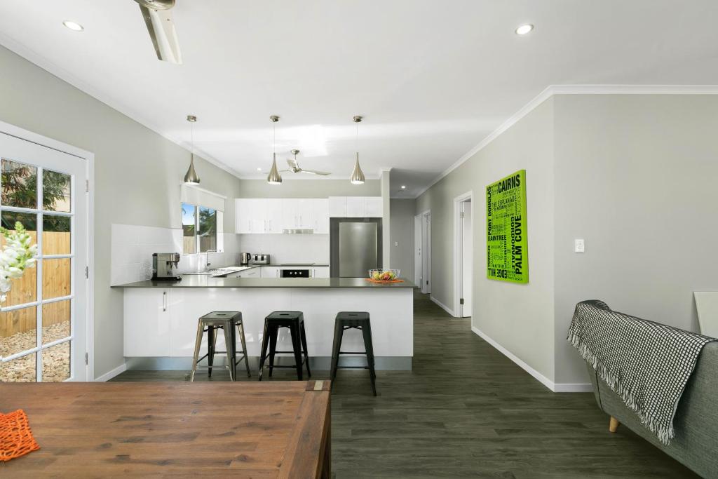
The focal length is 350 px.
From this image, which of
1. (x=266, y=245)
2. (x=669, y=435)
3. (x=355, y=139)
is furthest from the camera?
(x=266, y=245)

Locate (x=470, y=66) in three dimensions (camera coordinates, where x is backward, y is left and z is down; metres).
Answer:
(-2.60, -0.84, -1.29)

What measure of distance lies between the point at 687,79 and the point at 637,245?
1383 mm

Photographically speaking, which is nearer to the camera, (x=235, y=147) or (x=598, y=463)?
(x=598, y=463)

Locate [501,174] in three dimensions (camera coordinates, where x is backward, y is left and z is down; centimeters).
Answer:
(-398, -163, -75)

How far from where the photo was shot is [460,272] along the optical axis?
588 centimetres

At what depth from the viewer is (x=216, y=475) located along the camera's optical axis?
792mm

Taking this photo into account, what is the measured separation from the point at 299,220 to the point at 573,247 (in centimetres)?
449

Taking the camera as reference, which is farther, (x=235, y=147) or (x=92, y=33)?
(x=235, y=147)

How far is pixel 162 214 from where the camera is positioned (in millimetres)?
4078

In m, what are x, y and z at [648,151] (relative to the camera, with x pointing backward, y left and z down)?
(-2.95, -2.45, -0.75)

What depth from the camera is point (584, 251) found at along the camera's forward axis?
2.96 meters

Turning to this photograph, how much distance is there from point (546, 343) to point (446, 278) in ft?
10.7

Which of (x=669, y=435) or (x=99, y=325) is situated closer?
(x=669, y=435)

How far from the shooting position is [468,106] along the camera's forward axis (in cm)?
335

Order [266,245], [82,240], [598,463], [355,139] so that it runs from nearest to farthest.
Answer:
[598,463], [82,240], [355,139], [266,245]

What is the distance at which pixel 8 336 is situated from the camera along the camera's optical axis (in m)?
2.30

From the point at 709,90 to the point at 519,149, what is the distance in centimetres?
150

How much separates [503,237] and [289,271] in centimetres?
372

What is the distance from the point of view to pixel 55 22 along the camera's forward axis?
2.09m

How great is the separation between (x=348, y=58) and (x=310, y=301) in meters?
2.20

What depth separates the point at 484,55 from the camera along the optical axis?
8.03 ft

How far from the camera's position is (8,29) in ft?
7.08
